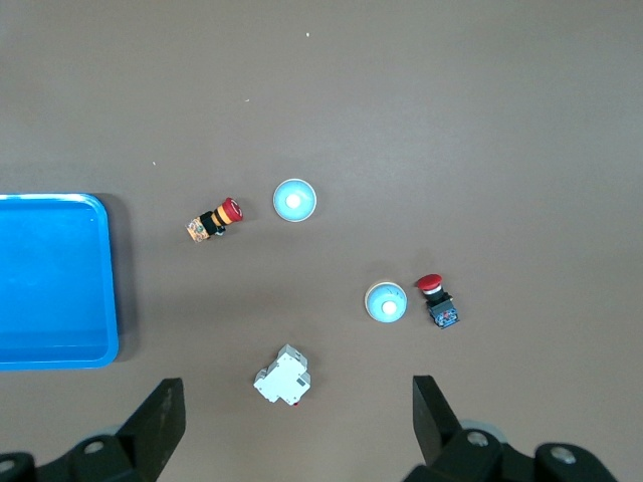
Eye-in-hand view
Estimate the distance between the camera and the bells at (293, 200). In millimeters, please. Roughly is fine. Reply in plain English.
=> The distance between the camera and the bells at (293, 200) comes out to 547 mm.
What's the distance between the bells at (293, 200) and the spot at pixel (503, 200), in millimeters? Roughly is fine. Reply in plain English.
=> The segment joining the bells at (293, 200) and the spot at pixel (503, 200) has a length of 321 mm.
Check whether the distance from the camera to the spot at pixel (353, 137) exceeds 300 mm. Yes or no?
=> yes
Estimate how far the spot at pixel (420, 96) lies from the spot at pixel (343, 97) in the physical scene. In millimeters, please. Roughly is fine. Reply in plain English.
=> Straight-line distance, the spot at pixel (343, 97) to the spot at pixel (420, 96): 114 mm.
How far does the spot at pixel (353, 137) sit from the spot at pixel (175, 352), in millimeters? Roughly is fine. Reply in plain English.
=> distance from the spot at pixel (175, 352) to the spot at pixel (353, 137) is roughly 435 mm
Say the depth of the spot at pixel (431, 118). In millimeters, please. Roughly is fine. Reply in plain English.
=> The estimated depth of the spot at pixel (431, 118) from the camera is 575 mm.
